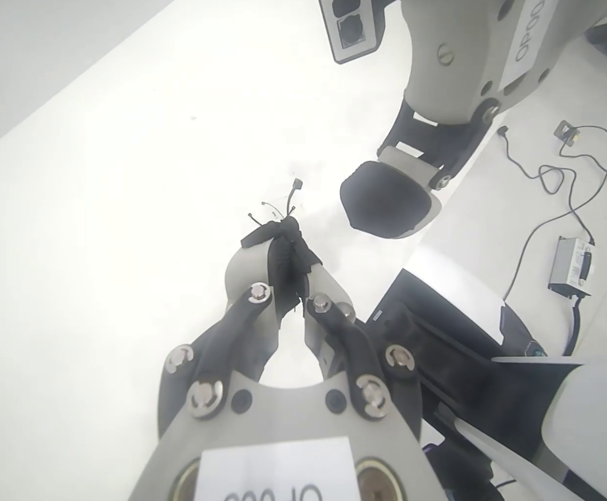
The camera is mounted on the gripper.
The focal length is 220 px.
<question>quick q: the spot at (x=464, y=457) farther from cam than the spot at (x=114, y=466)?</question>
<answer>Yes.</answer>
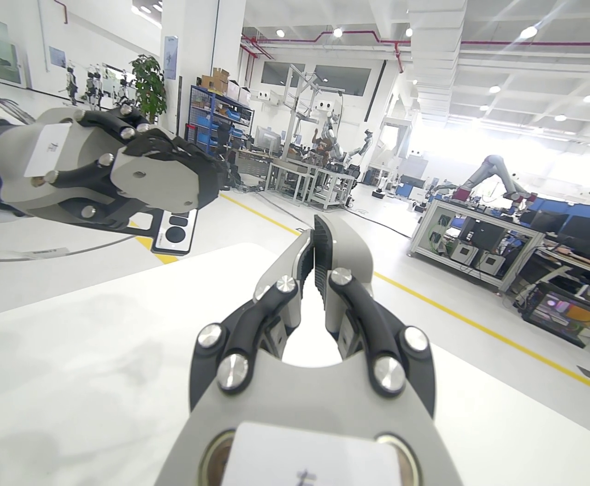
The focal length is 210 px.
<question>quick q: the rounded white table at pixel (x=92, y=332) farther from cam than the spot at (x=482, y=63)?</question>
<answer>No.</answer>
